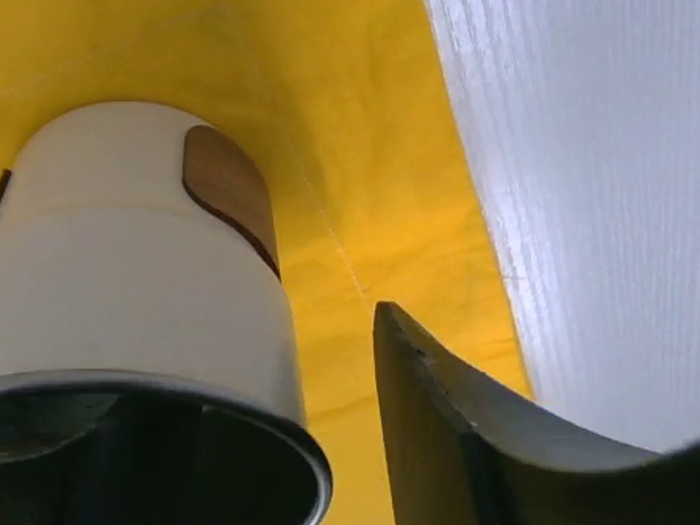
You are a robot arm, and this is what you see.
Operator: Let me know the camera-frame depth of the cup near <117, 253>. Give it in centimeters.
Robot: It's about 10.1 centimeters away.
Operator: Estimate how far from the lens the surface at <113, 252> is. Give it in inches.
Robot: The surface at <113, 252> sits about 4.0 inches away.
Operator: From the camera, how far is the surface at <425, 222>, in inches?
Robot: 7.1 inches from the camera.
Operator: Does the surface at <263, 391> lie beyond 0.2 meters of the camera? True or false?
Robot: False.
